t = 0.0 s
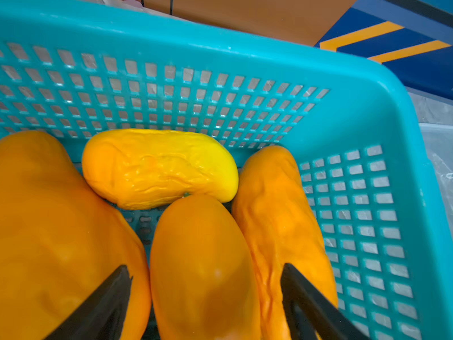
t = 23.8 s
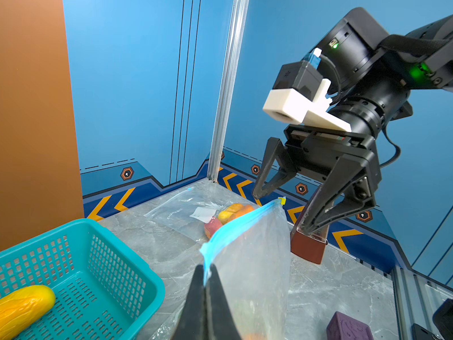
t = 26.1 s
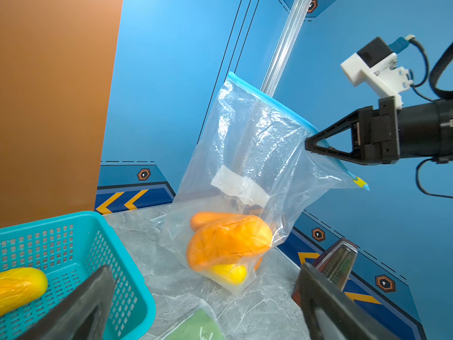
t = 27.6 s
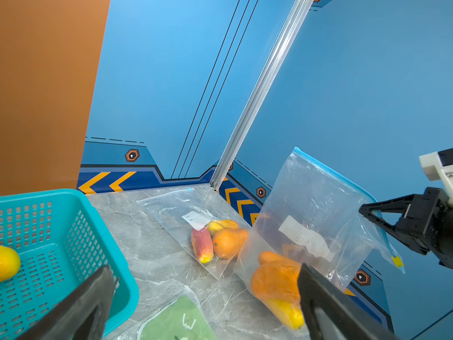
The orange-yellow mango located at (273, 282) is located 14.5 inches from the end effector's fingertips.
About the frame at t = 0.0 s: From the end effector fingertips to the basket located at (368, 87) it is 5.9 inches.
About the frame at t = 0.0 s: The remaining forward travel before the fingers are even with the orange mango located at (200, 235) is 0.7 inches.
